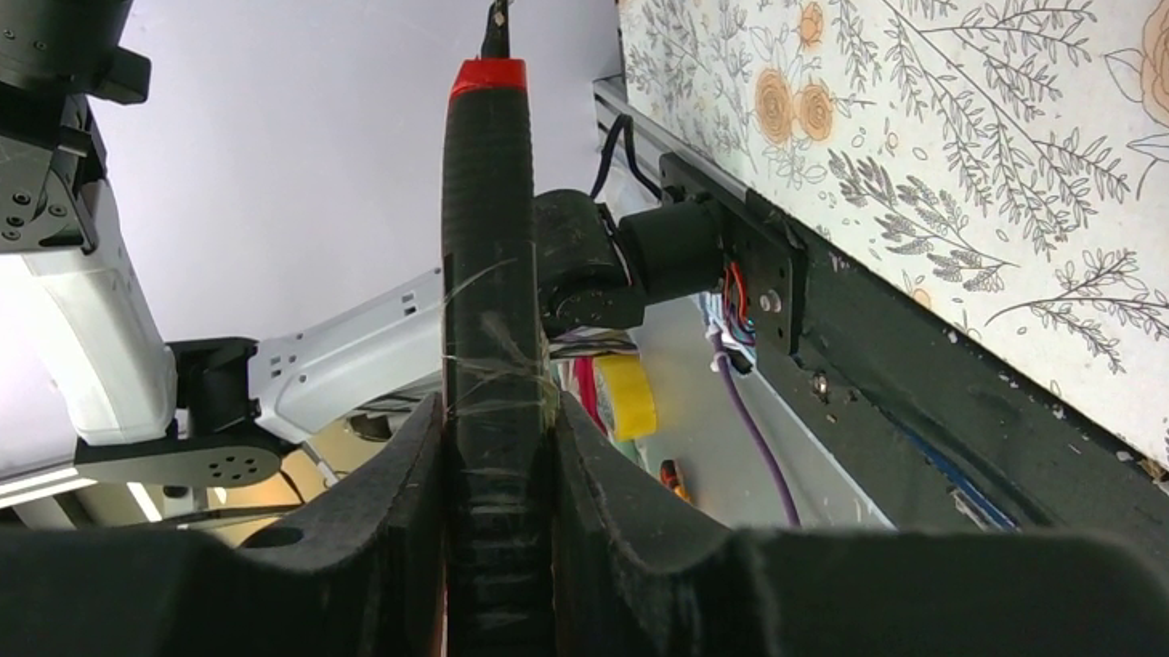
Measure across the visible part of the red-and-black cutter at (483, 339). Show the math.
Actual size ≈ 1.7 cm
Edge pixels: (443, 340), (542, 338)
Apparent size = √((542 - 443)² + (340 - 338)²) = 99 px
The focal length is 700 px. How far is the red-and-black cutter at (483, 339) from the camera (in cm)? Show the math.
Distance from the camera = focal length · actual size / apparent size = 700 · 1.7 / 99 = 12.0 cm
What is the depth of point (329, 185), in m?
0.721
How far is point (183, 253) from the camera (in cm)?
73.3
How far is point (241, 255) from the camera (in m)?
0.745
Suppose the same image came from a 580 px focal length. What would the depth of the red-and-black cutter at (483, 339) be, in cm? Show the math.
Distance from the camera = focal length · actual size / apparent size = 580 · 1.7 / 99 = 10.0 cm
